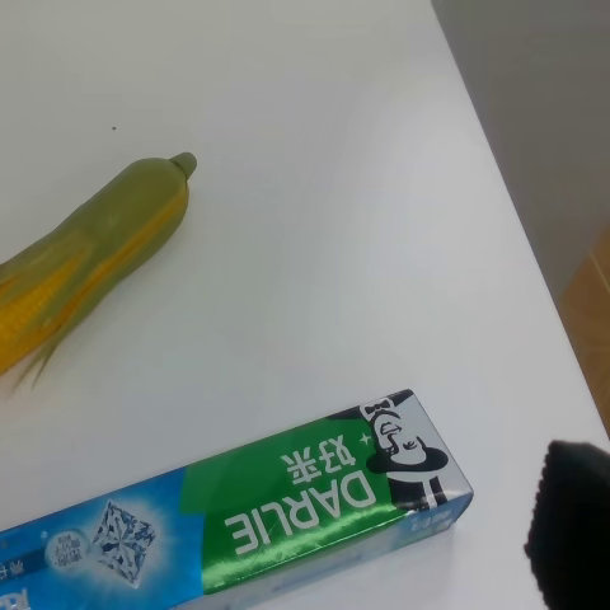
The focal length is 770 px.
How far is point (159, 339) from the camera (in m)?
0.448
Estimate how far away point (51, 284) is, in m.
0.416
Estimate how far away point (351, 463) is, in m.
0.352
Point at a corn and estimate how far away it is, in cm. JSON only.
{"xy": [56, 277], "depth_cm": 41.9}
